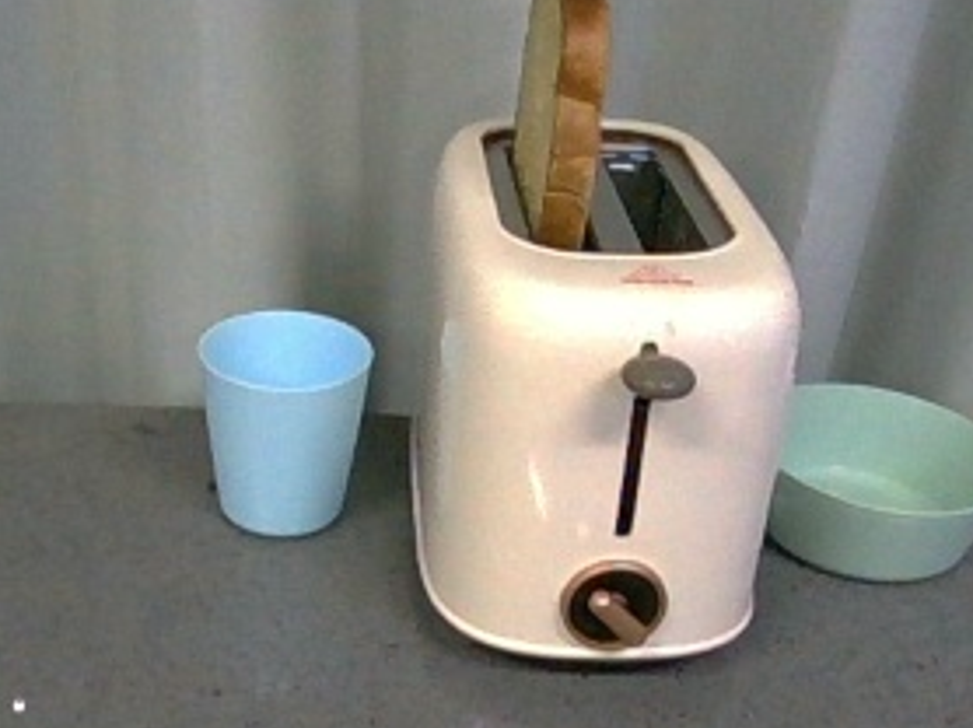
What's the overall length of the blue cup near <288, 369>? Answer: Estimated 10.2 centimetres.
